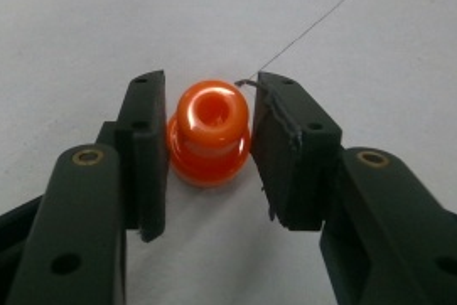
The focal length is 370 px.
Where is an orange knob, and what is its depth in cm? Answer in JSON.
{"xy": [208, 132], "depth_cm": 9.5}
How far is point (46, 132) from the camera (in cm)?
12.4
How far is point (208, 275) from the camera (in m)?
0.11
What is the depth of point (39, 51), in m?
0.13
